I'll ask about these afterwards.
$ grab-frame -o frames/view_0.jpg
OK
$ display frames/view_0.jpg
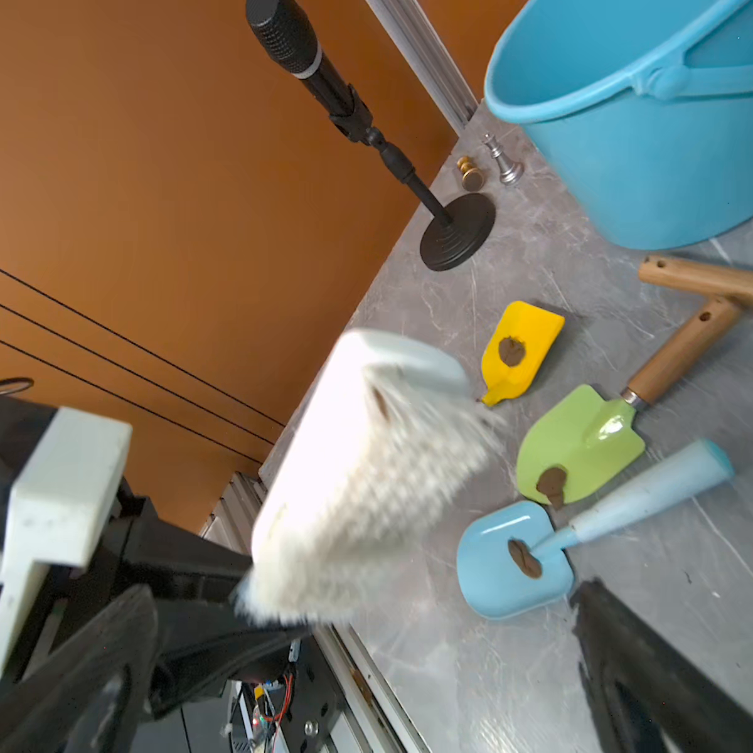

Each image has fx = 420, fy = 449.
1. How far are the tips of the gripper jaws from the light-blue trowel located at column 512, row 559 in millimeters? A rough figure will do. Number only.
277
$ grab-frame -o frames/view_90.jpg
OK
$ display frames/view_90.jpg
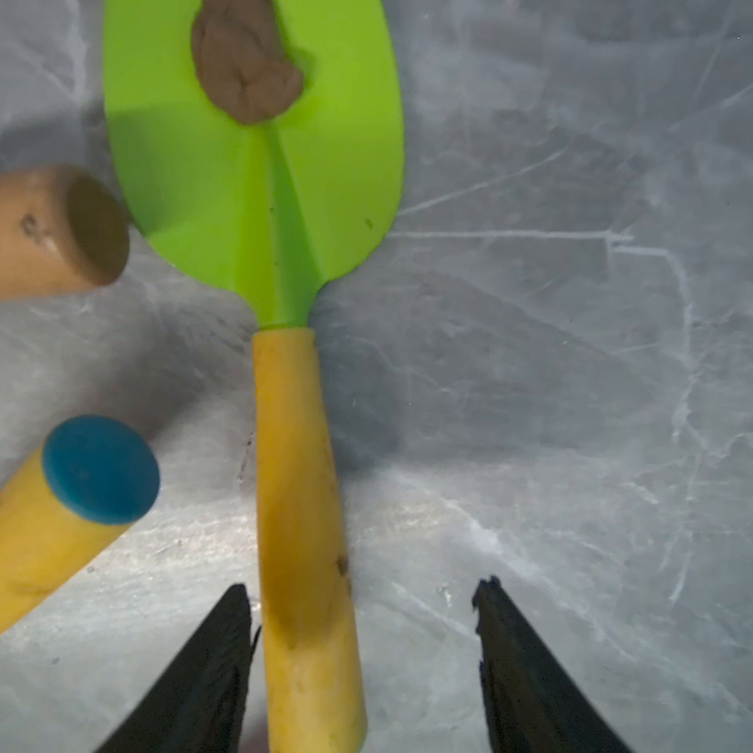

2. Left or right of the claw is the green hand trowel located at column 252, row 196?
left
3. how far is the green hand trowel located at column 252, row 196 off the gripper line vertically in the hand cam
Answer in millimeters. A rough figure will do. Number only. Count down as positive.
-76
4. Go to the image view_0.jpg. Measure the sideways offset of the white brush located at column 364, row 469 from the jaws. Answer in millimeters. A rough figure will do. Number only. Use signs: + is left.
1
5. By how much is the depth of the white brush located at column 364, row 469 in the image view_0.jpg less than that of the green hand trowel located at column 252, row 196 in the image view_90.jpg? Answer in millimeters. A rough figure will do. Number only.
20
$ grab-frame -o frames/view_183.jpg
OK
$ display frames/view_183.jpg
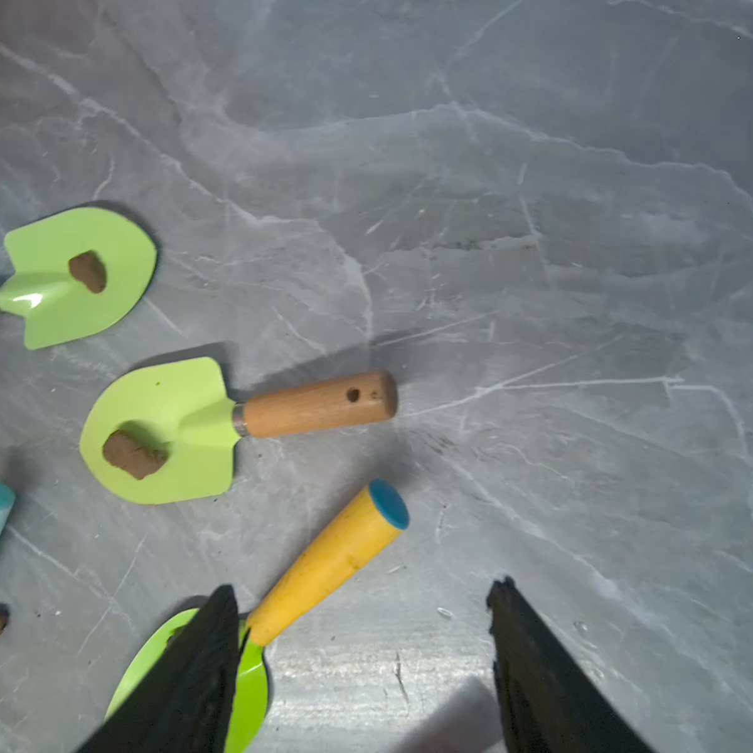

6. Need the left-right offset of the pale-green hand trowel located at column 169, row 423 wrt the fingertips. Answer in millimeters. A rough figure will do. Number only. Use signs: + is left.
116
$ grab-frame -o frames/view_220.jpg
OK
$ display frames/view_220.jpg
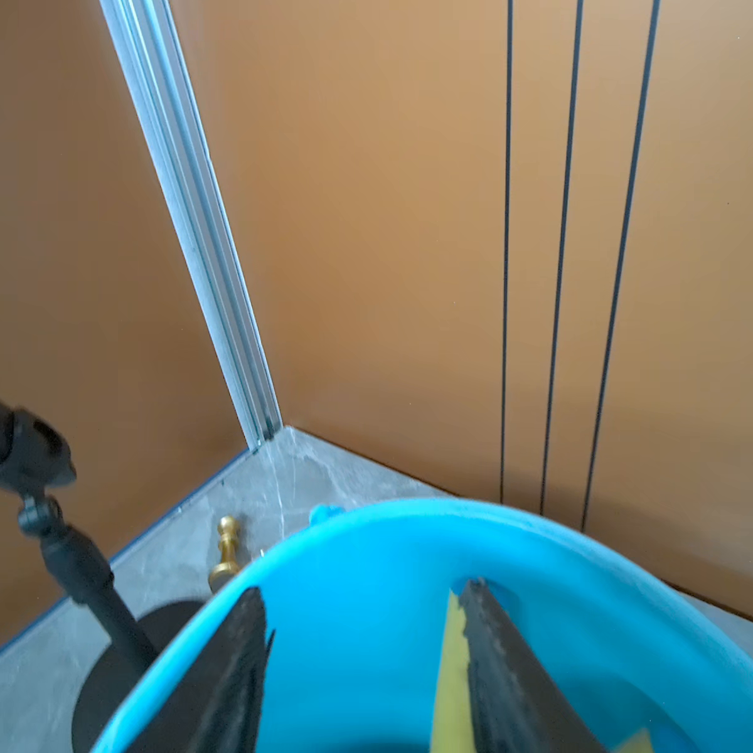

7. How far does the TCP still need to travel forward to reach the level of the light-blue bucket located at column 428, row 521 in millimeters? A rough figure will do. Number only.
78
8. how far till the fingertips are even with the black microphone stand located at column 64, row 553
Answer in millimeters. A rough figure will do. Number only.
105
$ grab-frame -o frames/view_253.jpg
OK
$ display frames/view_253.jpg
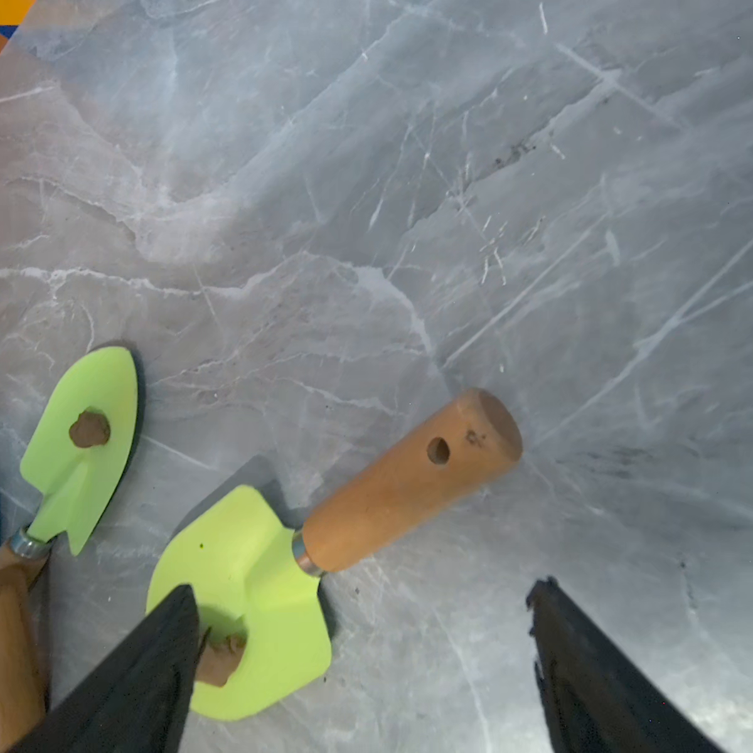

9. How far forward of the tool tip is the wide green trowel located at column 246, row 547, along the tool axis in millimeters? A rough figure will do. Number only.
63
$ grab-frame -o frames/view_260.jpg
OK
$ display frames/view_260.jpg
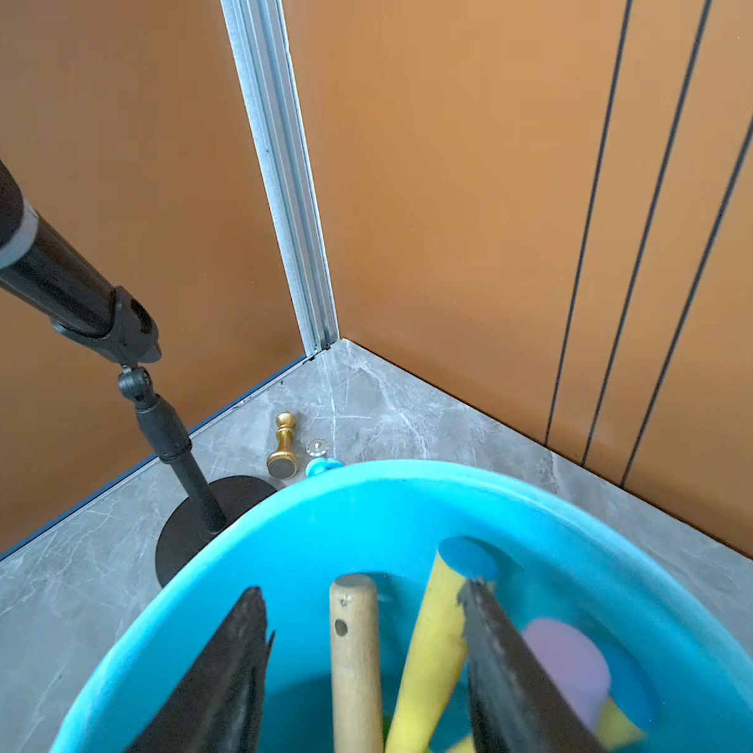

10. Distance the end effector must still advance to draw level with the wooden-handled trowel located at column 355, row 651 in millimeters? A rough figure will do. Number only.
52
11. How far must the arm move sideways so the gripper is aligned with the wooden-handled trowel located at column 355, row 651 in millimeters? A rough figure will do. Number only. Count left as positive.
6
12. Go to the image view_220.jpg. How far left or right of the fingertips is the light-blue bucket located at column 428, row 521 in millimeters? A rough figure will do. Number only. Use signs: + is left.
-27
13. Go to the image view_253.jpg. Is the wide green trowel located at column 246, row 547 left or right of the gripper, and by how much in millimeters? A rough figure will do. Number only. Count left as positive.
51
